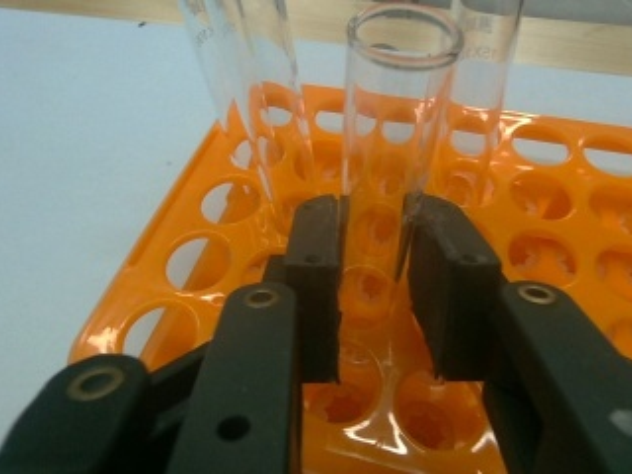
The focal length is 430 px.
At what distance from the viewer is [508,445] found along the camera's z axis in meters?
0.067

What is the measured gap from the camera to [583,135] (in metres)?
0.135

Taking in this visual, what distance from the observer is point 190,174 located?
0.450 feet

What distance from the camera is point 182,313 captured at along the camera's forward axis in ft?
0.355

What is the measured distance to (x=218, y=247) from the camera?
0.399 feet

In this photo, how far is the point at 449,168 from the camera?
0.426 ft

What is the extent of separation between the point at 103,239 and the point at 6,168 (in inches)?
2.99

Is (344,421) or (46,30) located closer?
(344,421)

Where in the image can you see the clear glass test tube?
(395, 157)

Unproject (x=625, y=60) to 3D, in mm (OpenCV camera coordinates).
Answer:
(205, -117, 270)

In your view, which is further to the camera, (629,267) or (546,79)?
(546,79)

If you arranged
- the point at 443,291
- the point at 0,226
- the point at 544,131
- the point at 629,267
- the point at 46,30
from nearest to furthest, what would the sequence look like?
the point at 443,291
the point at 629,267
the point at 544,131
the point at 0,226
the point at 46,30

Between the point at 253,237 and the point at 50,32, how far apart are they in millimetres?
273

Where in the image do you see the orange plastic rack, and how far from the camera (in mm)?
(617,257), 109 mm

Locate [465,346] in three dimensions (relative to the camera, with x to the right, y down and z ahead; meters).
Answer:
(0.028, 0.020, 0.078)

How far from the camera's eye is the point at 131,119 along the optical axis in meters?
0.234

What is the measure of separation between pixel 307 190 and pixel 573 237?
7.6 centimetres

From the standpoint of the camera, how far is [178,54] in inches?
10.60

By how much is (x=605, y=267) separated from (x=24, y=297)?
0.654 feet
